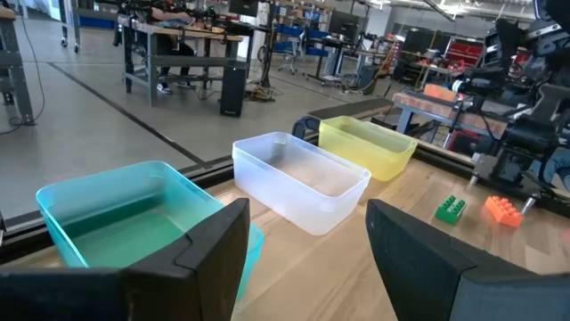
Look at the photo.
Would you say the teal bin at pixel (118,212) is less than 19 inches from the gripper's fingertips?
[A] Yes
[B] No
A
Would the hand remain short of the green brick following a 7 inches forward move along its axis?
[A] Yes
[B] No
A
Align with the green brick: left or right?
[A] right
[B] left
A
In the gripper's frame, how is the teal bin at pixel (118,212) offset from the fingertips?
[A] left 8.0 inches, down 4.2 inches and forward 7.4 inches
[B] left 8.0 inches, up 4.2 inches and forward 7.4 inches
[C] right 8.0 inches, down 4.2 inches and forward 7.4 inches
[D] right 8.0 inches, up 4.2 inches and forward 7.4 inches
A
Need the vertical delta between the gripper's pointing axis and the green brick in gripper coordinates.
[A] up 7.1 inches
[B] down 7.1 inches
B
